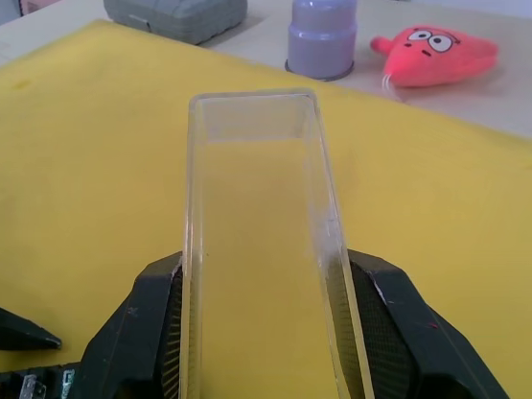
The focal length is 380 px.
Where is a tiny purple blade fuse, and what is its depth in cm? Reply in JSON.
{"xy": [324, 24], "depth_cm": 39.5}
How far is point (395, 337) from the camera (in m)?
0.063
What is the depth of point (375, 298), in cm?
7.1
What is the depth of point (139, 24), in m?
0.519
